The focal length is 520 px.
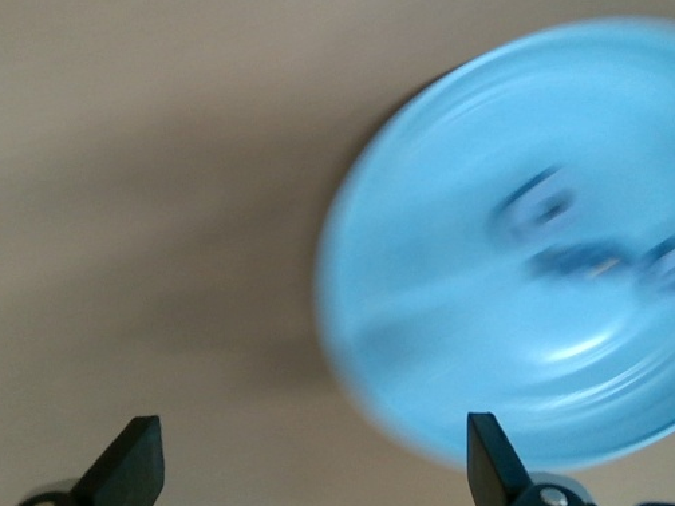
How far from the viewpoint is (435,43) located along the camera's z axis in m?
0.20

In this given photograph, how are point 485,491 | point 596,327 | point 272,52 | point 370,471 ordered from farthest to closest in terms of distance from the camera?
point 370,471
point 596,327
point 272,52
point 485,491

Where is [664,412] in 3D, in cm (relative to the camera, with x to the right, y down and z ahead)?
(15.3, 7.5, 23.9)

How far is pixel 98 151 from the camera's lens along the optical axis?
21.0 centimetres

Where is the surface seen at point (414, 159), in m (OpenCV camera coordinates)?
(0.031, -0.038, 0.207)

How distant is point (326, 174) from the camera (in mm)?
215

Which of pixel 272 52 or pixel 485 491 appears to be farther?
pixel 272 52

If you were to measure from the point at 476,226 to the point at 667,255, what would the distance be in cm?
8.6

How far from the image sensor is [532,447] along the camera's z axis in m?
0.25

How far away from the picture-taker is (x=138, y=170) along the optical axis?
214mm

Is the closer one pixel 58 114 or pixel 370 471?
pixel 58 114

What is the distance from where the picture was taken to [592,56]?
0.19m

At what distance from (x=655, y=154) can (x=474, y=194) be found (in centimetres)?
7.6

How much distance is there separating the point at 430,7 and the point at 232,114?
87 millimetres

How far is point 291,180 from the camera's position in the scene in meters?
0.22

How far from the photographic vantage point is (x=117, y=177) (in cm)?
21.4

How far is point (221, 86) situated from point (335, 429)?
6.82 inches

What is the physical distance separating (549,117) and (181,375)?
0.662 ft

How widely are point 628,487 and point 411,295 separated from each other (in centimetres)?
17.7

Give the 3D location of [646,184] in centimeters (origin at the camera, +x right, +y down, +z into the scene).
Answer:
(13.1, -2.9, 21.4)

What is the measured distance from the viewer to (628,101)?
19.9cm

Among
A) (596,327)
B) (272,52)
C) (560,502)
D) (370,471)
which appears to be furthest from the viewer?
(370,471)

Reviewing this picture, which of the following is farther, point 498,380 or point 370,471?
point 370,471
